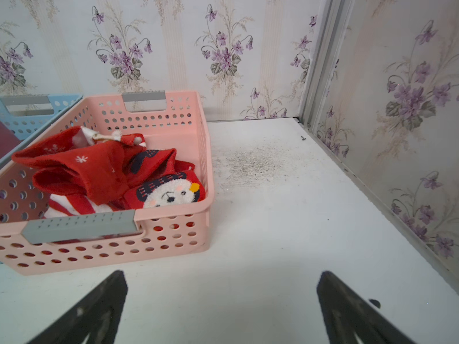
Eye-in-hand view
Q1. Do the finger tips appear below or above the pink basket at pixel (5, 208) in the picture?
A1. below

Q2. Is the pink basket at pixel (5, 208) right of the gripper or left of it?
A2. left

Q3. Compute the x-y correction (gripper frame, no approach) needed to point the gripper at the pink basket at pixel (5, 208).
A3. left: 20.7 cm, then down: 2.5 cm

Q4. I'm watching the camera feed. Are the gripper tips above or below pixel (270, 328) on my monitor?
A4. above

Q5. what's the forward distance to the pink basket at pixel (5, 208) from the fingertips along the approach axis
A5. ~8.9 cm

